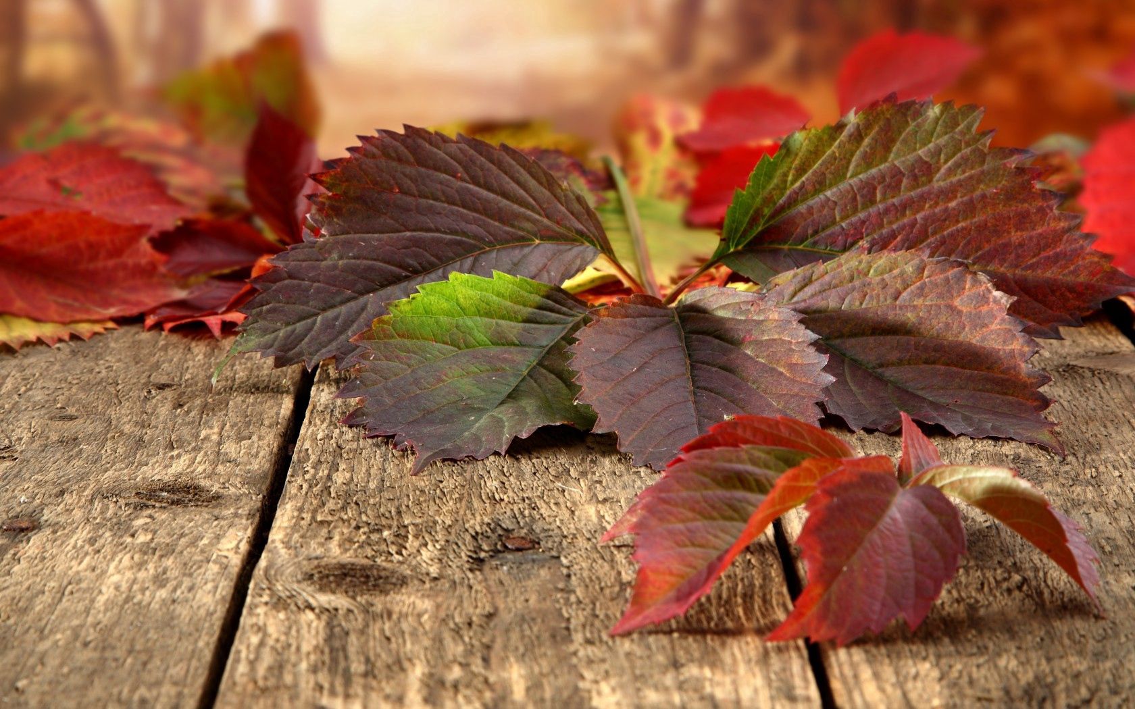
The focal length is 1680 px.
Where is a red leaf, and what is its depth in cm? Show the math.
Pixel: (712, 518)
Edges: (612, 630), (821, 432)
Apparent size = sqrt((821 - 612)^2 + (630 - 432)^2) = 288 px
True size ≈ 6.7 cm
Distance from the camera = focal length * true size / apparent size = 1680 * 6.7 / 288 = 39.1 cm
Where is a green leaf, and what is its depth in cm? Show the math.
Pixel: (469, 365)
Edges: (340, 395), (587, 318)
Apparent size = sqrt((587 - 340)^2 + (395 - 318)^2) = 259 px
True size ≈ 7.4 cm
Distance from the camera = focal length * true size / apparent size = 1680 * 7.4 / 259 = 48.0 cm
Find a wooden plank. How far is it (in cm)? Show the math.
Pixel: (477, 595)
Edges: (263, 560), (804, 650)
Apparent size = sqrt((804 - 263)^2 + (650 - 560)^2) = 548 px
True size ≈ 13.1 cm
Distance from the camera = focal length * true size / apparent size = 1680 * 13.1 / 548 = 40.2 cm
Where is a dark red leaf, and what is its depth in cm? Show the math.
Pixel: (413, 236)
Edges: (246, 308), (560, 181)
Apparent size = sqrt((560 - 246)^2 + (308 - 181)^2) = 339 px
True size ≈ 10.2 cm
Distance from the camera = focal length * true size / apparent size = 1680 * 10.2 / 339 = 50.5 cm
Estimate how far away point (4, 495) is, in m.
0.45
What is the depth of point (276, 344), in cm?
49.6
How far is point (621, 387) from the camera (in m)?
0.46
